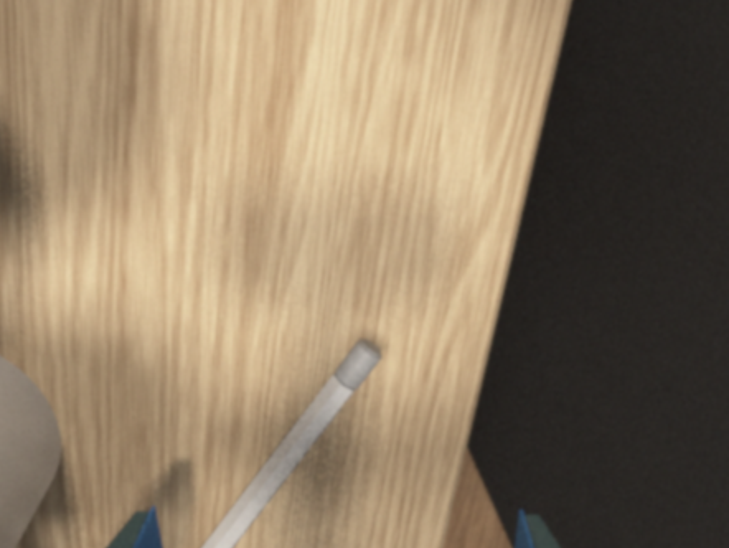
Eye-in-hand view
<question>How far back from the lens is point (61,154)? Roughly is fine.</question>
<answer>0.15 meters.</answer>
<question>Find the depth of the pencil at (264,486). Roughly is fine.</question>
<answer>0.18 meters.</answer>
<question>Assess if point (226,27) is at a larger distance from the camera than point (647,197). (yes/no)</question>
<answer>No.</answer>
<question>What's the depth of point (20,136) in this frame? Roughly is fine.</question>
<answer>0.15 meters.</answer>
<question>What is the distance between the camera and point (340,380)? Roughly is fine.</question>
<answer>0.17 meters.</answer>
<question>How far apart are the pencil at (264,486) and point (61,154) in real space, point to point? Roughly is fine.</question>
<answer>0.11 meters.</answer>
